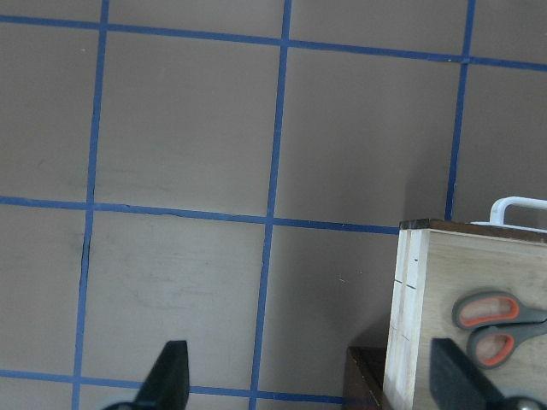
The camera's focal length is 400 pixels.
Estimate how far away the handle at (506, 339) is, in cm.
42.4
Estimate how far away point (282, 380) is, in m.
0.541
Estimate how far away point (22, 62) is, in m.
0.524
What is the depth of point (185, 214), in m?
0.533
